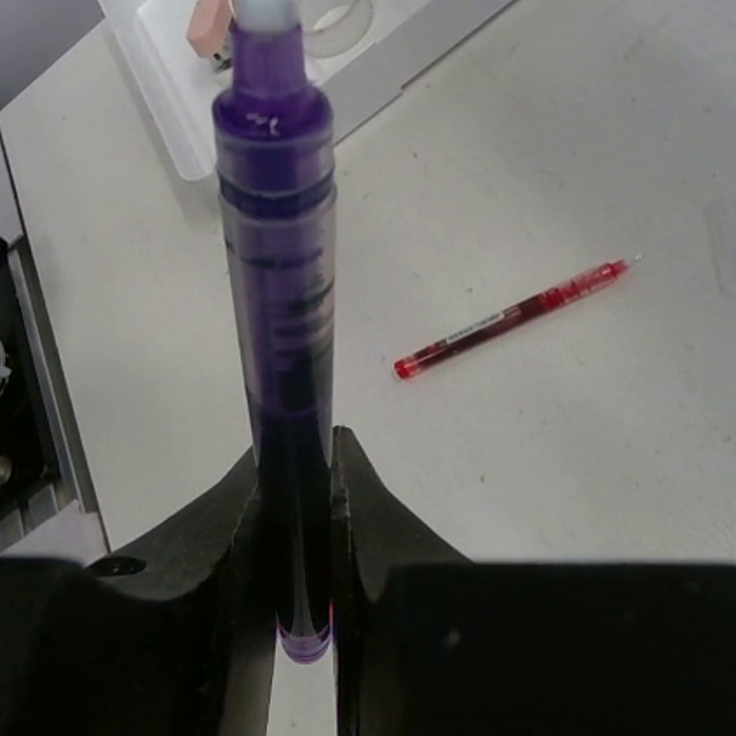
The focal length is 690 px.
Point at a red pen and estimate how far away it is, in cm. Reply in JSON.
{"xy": [604, 274], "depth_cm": 30.8}
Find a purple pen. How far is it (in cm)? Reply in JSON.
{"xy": [271, 117], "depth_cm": 5.4}
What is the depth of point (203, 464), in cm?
37.9
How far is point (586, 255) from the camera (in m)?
0.32
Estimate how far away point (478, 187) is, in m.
0.36
